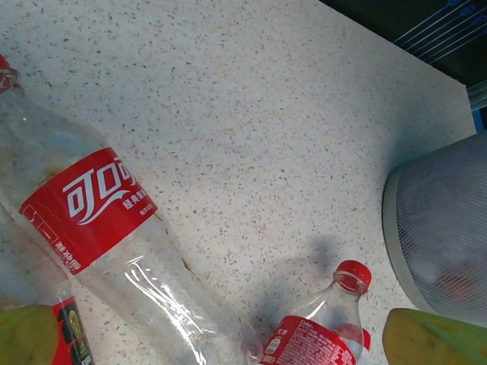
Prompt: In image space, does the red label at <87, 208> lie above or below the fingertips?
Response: In the photo, the red label at <87, 208> is above the fingertips.

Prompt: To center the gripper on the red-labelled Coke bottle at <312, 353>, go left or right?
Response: Should be right.

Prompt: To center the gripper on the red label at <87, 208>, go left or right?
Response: Should be left.

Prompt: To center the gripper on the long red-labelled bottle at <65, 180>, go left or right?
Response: Should be left.

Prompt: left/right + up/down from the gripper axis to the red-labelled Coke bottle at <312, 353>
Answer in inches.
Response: Go 2.5 in right and 4.7 in down.

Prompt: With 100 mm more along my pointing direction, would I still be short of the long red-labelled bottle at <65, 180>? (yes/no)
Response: No.

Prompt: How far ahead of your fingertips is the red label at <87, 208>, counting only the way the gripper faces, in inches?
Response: Around 3.1 in to go.

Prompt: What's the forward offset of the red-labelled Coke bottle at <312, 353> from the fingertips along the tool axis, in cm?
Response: About 8.7 cm, forward only.

